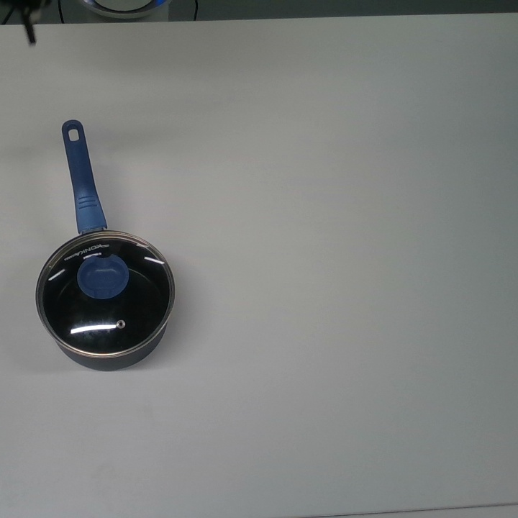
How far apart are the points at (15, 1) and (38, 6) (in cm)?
2.2
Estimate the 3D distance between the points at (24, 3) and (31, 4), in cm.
0.9
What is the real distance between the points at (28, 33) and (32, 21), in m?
0.012
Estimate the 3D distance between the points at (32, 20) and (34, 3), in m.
0.021
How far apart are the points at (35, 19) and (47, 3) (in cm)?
2.5
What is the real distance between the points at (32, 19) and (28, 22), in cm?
0.6
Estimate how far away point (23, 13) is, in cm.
62.1
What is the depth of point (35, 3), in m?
0.620
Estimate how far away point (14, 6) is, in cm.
61.3
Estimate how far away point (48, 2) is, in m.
0.616
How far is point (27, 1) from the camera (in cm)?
61.7
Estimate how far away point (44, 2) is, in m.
0.613
